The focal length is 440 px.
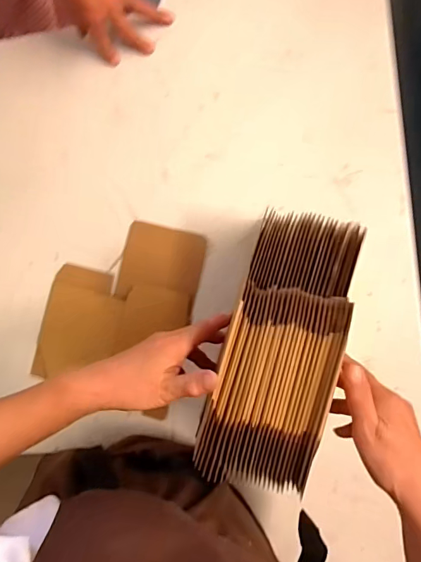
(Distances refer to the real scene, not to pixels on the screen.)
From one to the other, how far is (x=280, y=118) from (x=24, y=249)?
0.419 m

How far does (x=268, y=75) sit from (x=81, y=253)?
36.4cm

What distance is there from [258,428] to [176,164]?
1.272ft

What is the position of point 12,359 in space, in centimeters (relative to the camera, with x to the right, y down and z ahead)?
(-29.9, 11.9, 65.7)

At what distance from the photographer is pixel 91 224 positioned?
63.6cm

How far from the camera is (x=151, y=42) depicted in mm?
605

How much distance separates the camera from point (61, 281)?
24.85 inches

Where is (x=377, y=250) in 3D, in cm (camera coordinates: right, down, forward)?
(21.5, -4.0, 56.1)

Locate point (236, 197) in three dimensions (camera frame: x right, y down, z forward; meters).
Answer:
(0.036, -0.116, 0.604)

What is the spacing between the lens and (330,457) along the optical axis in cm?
57.7

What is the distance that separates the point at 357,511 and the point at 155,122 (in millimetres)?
594

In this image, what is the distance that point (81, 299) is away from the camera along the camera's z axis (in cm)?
61.8

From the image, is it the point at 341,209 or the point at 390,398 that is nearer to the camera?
the point at 390,398

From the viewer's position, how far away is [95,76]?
0.637 m

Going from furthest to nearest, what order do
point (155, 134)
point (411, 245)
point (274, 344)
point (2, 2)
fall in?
point (2, 2)
point (155, 134)
point (411, 245)
point (274, 344)

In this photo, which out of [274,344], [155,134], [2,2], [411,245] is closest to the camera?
[274,344]

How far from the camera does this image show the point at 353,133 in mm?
577

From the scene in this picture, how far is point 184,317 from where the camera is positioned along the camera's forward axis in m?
0.602

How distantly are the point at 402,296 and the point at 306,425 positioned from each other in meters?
0.261

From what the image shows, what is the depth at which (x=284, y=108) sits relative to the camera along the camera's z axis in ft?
1.963

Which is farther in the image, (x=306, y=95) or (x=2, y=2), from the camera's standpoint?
(x=2, y=2)

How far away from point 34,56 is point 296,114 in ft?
1.311
